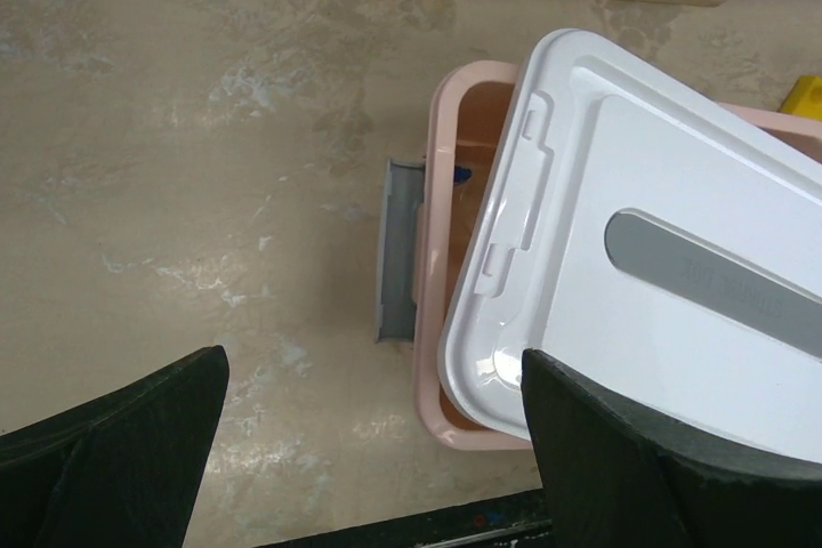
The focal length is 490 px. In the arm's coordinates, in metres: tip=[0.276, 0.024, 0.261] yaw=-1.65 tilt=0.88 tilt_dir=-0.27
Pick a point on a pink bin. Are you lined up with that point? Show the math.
Pink bin: pixel (473, 97)
Going straight down, the gripper lands at: (315, 312)
Gap right in the image ≈ 0.079 m
Gap up in the image ≈ 0.131 m
Image right, in the arm's axes = (cos(yaw), sin(yaw)) = (cos(-1.65), sin(-1.65)) = (-0.079, -0.997)
Image up, in the arm's axes = (-sin(yaw), cos(yaw)) = (0.997, -0.079)
Move = gap right × image right + gap up × image up = 0.079 × (-0.079, -0.997) + 0.131 × (0.997, -0.079) = (0.124, -0.089) m
Goal = tip + move = (0.276, 0.024) + (0.124, -0.089) = (0.400, -0.065) m
Distance to move = √(0.124² + (-0.089)²) = 0.153 m
Lined up (within 0.02 m)? 0.153 ≥ 0.02, so no
